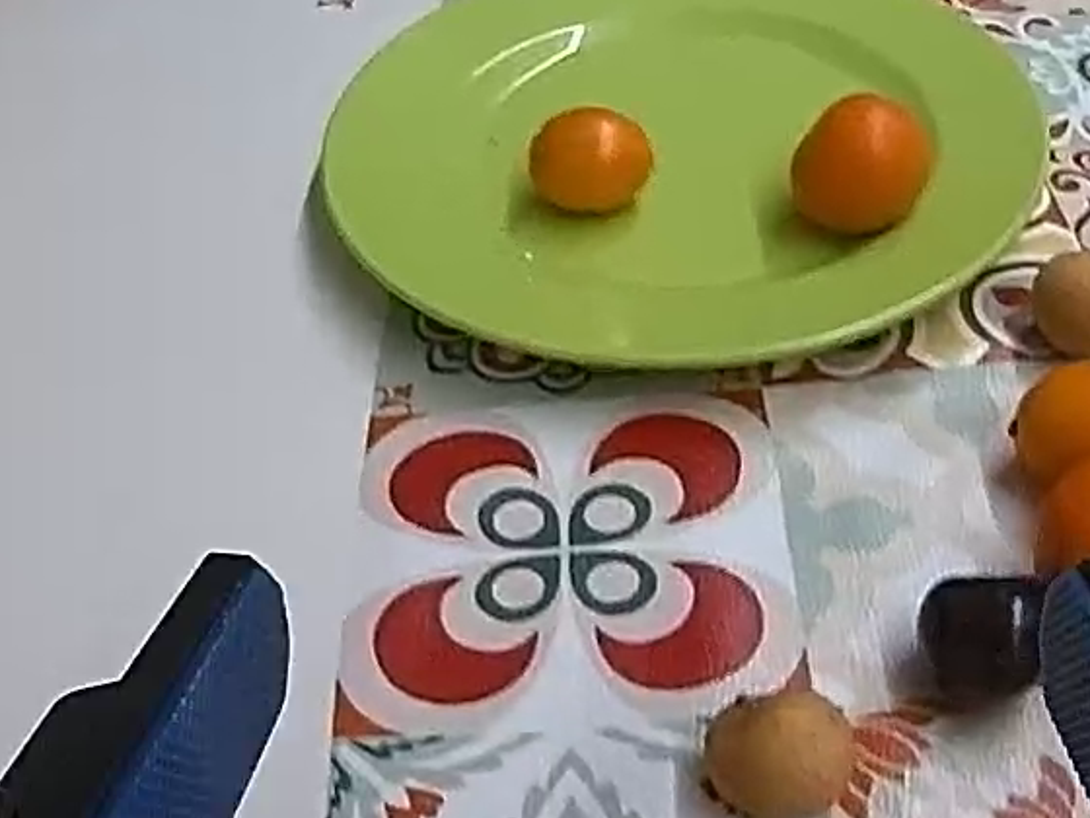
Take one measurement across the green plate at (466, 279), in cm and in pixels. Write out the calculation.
Real span ≈ 21.4 cm
Opposite edges: (320, 159), (1046, 159)
Apparent span = 1046 − 320 = 726 px
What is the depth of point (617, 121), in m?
0.342
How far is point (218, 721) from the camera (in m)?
0.096
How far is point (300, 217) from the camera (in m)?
0.363
